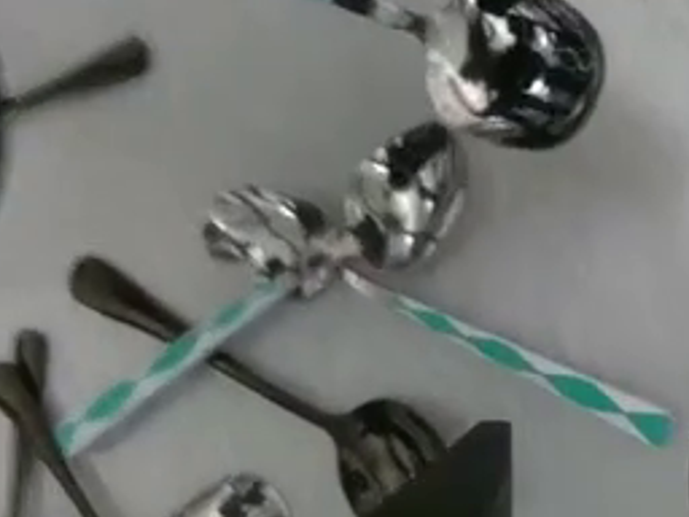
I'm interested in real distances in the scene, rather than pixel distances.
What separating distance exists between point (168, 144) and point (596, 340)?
0.613ft

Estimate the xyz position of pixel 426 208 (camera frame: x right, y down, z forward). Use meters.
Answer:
(0.027, -0.016, 0.276)

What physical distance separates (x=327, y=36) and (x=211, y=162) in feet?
0.22

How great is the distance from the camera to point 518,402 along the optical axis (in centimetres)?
27.5

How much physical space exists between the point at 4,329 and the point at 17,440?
4.7cm

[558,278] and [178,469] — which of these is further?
[178,469]

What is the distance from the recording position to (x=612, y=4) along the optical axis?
0.884ft

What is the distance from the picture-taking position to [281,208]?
0.32 m

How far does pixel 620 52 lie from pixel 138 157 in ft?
0.64

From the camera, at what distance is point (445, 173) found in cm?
27.2

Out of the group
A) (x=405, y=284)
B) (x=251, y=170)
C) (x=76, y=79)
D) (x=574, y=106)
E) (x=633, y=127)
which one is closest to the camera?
(x=574, y=106)

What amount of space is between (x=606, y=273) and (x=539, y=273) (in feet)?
0.07

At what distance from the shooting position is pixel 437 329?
0.961 feet

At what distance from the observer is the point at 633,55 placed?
264mm

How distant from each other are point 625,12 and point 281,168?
135mm

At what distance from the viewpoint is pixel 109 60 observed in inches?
14.83

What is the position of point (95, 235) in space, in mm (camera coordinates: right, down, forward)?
(-97, -9, 375)

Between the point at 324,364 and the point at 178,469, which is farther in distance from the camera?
the point at 178,469

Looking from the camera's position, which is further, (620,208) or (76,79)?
(76,79)

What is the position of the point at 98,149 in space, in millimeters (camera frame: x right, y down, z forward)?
(-96, -43, 378)

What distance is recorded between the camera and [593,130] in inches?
10.60

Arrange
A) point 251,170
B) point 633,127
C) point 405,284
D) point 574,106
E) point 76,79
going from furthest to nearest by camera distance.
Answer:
point 76,79 > point 251,170 > point 405,284 > point 633,127 > point 574,106

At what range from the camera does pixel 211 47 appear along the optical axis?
35.2 centimetres
